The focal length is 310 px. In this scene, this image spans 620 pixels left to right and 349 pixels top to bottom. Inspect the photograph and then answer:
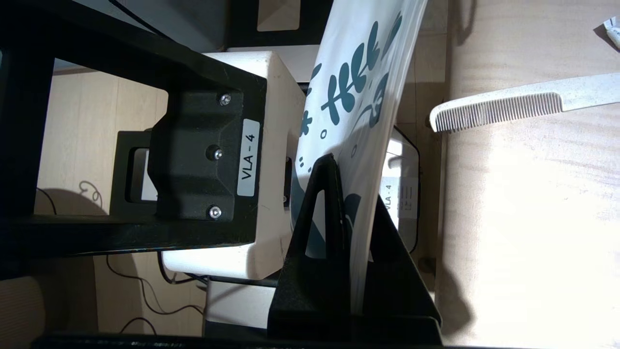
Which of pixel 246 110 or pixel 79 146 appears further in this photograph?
pixel 79 146

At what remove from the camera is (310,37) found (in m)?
0.416

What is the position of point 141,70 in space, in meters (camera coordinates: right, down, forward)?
(-0.078, -0.048, 0.143)

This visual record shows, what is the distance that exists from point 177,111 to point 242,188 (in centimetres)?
5.5

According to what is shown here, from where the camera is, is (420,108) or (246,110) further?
(420,108)

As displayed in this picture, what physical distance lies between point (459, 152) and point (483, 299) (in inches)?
4.91

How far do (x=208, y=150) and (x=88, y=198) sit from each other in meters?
1.517

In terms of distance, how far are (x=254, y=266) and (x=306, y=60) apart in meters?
0.313

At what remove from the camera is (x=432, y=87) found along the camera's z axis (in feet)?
3.426

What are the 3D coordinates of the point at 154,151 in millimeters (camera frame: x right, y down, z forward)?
(-82, -12, 163)

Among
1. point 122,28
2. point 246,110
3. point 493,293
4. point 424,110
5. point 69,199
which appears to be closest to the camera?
point 122,28

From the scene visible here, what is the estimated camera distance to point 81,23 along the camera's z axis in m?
0.108

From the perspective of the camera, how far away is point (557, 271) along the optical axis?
0.787 ft

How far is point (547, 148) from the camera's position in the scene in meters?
0.250

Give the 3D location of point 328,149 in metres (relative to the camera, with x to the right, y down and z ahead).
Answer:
(0.007, -0.010, 0.120)

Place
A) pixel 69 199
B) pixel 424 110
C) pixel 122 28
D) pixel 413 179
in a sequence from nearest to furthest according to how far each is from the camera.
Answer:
1. pixel 122 28
2. pixel 413 179
3. pixel 424 110
4. pixel 69 199

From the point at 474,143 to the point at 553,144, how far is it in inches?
2.29

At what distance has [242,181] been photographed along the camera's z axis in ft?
0.524

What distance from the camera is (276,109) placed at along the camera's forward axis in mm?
192

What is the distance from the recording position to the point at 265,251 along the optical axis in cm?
18.1

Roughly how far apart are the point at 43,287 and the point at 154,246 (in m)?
1.600

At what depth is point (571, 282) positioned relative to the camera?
237 mm

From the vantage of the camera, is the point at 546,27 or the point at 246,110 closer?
the point at 246,110
